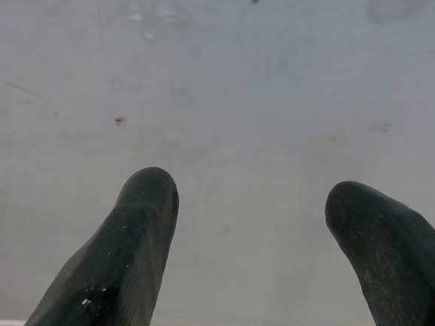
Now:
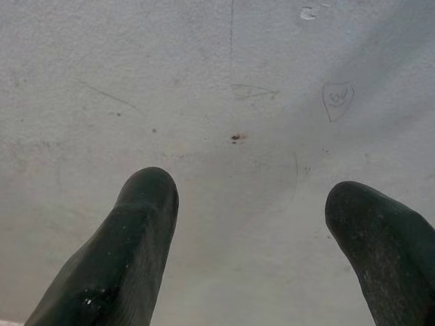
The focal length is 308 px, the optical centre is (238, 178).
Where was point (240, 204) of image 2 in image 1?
hidden
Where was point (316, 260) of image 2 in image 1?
[208, 234]
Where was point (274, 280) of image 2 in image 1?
[176, 253]
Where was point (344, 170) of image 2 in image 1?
[224, 161]
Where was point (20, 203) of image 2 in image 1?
out of view
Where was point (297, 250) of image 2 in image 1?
[194, 225]
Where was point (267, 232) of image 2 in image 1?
hidden
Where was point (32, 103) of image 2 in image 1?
out of view
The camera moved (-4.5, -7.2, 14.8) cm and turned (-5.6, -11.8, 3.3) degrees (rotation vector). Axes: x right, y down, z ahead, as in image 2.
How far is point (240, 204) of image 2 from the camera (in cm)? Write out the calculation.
In image 1: hidden, so can't triangulate
Depth ≈ 41.0 cm
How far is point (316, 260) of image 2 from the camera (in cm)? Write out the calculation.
In image 1: (208, 234)
Lens distortion: small
Without the rotation = (208, 234) rotated by (5.6, 11.8, -3.3) degrees = (274, 203)
Shift in y = 203 - 260 = -57 px
Pixels from centre = 203 - 178 = 25 px
Depth = (focal length × move down - pixels from centre × move ahead) / shift = (308 × (-7.2) - 25 × 14.8) / (-57) = (-2217.6 - 370) / (-57) = -2587.6 / (-57) = 45.4 cm
